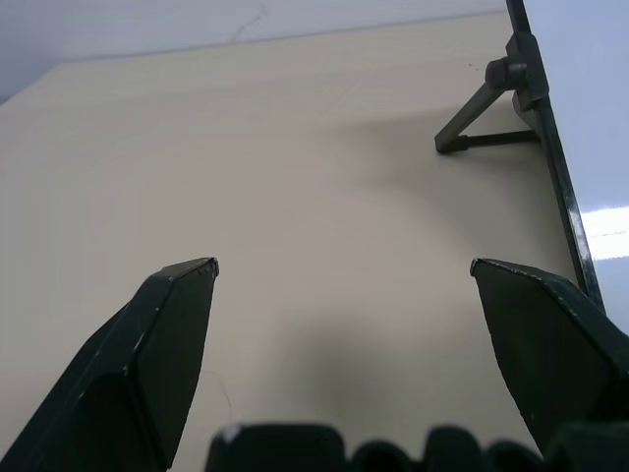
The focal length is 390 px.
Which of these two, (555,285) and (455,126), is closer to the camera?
(555,285)

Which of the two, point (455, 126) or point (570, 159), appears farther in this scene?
point (455, 126)

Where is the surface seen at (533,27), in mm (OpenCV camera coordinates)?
(98, -95, 172)

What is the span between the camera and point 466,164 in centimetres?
25.7

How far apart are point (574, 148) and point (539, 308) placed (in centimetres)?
11.8

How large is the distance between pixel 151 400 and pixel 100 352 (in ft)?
0.038

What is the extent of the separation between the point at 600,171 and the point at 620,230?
0.025 meters

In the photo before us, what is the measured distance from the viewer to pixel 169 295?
0.072 m

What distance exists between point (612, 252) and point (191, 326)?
0.507 feet

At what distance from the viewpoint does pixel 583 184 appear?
0.155 m

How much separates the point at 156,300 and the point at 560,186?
0.518 ft

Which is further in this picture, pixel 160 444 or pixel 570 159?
pixel 570 159

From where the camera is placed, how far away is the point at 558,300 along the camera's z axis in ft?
0.230

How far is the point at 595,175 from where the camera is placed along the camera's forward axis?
6.10 inches

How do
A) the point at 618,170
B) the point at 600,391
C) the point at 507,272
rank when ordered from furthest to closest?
1. the point at 618,170
2. the point at 507,272
3. the point at 600,391

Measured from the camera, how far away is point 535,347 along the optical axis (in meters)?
0.075

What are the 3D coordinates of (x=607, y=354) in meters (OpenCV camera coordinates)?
(0.046, 0.018, 0.060)

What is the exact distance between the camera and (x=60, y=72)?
1.601ft

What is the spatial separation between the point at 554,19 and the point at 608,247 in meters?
0.106

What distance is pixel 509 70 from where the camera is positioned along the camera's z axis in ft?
0.537

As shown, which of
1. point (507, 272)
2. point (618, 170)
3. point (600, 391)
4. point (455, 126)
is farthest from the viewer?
point (455, 126)

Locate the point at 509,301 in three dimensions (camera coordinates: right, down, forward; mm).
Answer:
(43, 14, 85)

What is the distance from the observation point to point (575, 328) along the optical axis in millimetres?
65
